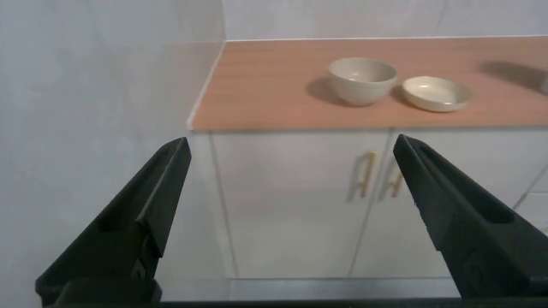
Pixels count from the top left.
Q: Could you estimate how far the point at x=400, y=227 is from the camera, in mm? Use a full sentence.
A: Looking through the camera, the point at x=400, y=227 is about 796 mm away.
Q: So which is further, the point at x=122, y=156 or the point at x=241, y=35? Use a full sentence.
A: For the point at x=122, y=156 versus the point at x=241, y=35, the deeper object is the point at x=241, y=35.
Q: what is distance of the point at x=56, y=190 to the camera
Report lengths in mm. Use a full sentence.
A: The distance between the lens and the point at x=56, y=190 is 223 mm.
Q: What is the distance between the point at x=56, y=190 and the point at x=241, y=35, measured point to point, in mm? Use a full sentence.
A: Between the point at x=56, y=190 and the point at x=241, y=35, the distance is 882 mm.
Q: I want the one farther from the camera, the point at x=27, y=107 or the point at x=265, y=167. Use a full sentence.
A: Comparing the point at x=265, y=167 and the point at x=27, y=107, the more distant object is the point at x=265, y=167.
